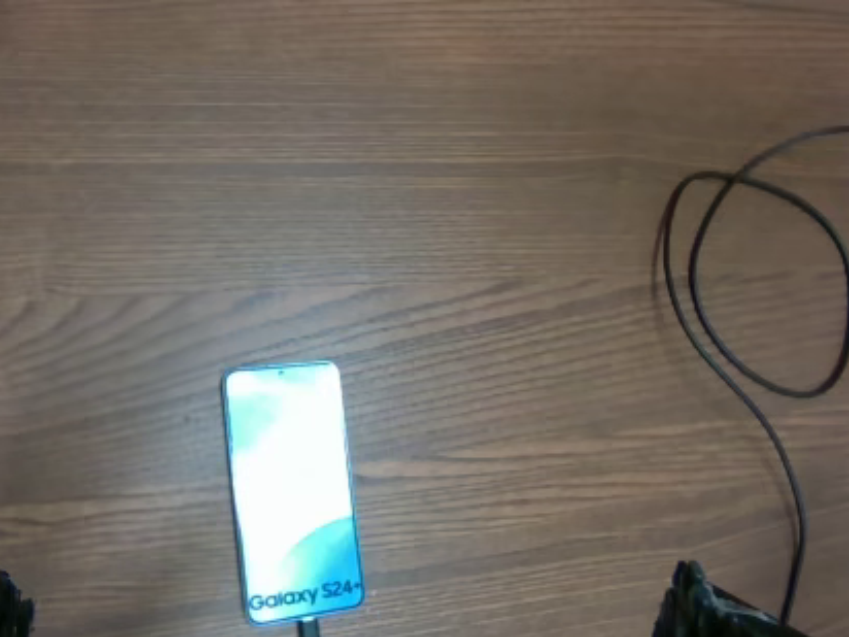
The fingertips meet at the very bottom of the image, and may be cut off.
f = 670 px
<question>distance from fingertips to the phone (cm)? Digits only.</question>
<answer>33.2</answer>
